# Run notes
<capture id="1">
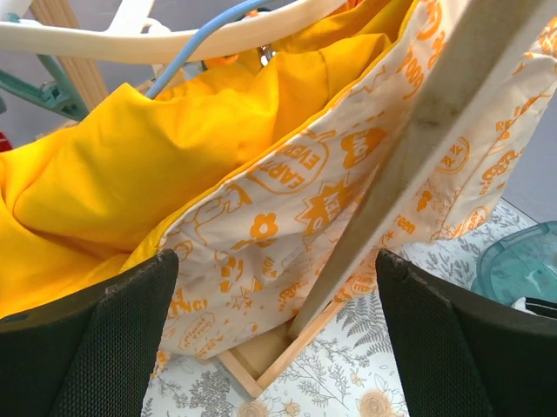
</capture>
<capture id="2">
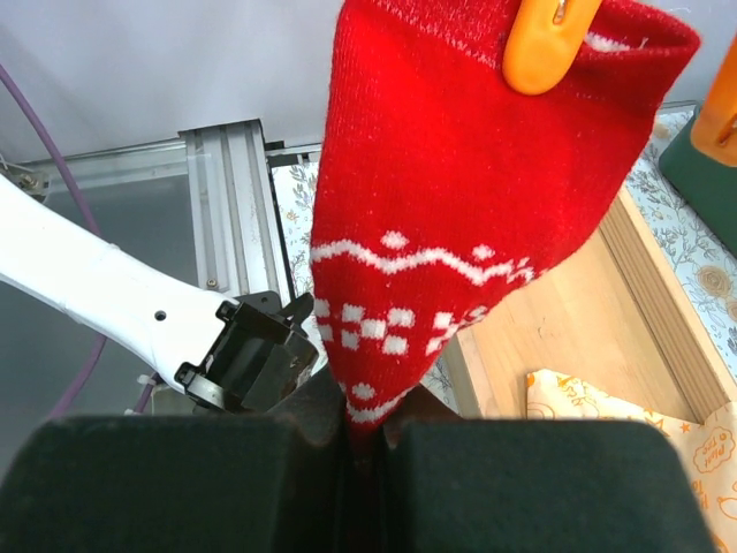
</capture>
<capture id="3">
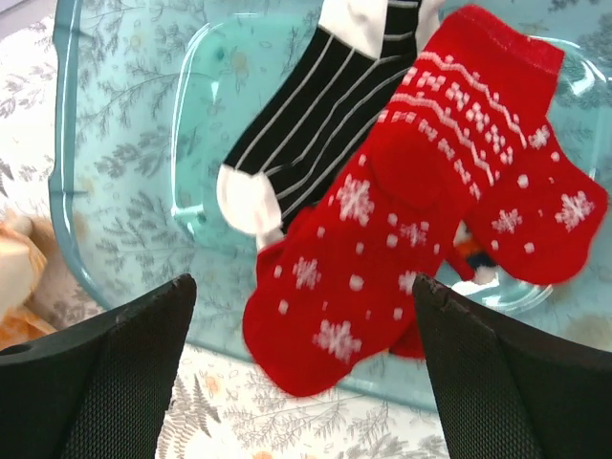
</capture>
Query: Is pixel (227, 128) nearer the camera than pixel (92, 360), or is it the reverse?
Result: Comparing pixel (227, 128) with pixel (92, 360), the nearer to the camera is pixel (92, 360).
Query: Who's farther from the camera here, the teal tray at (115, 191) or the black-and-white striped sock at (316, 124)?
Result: Given the teal tray at (115, 191) and the black-and-white striped sock at (316, 124), the farther one from the lens is the teal tray.
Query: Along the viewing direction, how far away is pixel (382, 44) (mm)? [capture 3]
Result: The photo places pixel (382, 44) at a depth of 234 millimetres.
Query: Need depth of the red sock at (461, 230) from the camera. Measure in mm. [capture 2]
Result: The distance from the camera to the red sock at (461, 230) is 75 millimetres.
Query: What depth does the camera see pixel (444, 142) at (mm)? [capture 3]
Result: In camera coordinates, pixel (444, 142) has a depth of 195 millimetres.
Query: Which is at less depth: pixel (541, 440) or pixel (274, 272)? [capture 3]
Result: Between pixel (274, 272) and pixel (541, 440), the nearer to the camera turns out to be pixel (541, 440).
